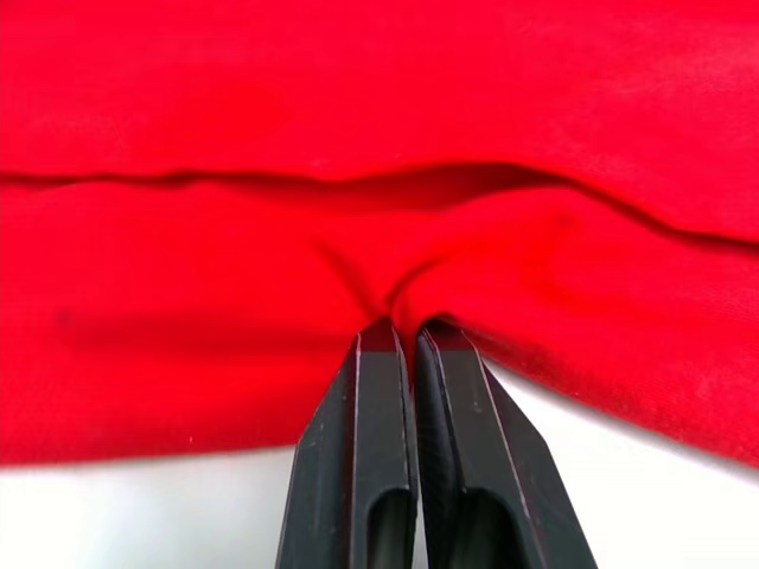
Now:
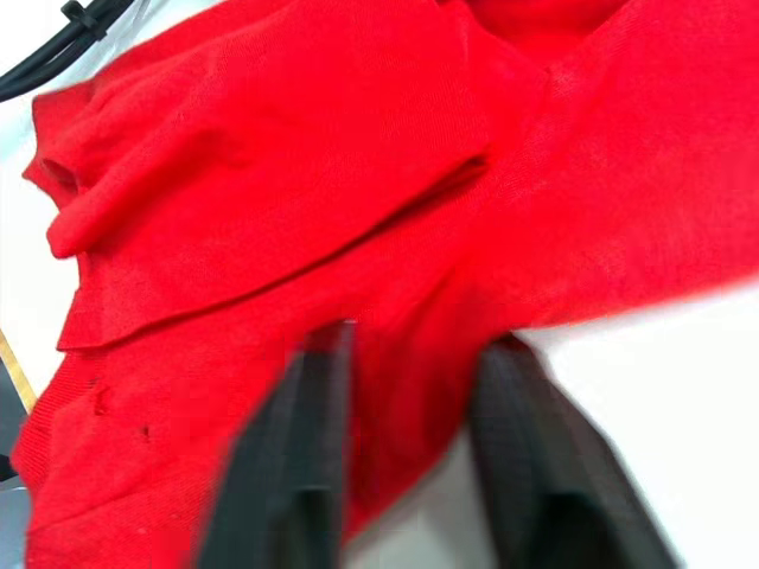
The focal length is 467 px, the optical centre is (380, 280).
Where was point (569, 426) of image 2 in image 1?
on the gripper
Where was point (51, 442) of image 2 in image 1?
out of view
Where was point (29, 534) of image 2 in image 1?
out of view
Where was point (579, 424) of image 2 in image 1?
on the gripper
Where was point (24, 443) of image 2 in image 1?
out of view
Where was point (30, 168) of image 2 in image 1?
out of view
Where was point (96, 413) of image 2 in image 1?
out of view
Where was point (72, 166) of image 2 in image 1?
out of view
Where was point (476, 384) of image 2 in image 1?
on the gripper
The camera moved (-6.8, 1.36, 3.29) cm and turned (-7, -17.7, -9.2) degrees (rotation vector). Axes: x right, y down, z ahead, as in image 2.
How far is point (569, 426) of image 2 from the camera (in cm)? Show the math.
Match in image 1: it moves with the camera, so can't triangulate
Depth by eye: about 6.5 cm
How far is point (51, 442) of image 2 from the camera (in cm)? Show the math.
Match in image 1: out of view, so can't triangulate
Depth by eye: about 11.1 cm
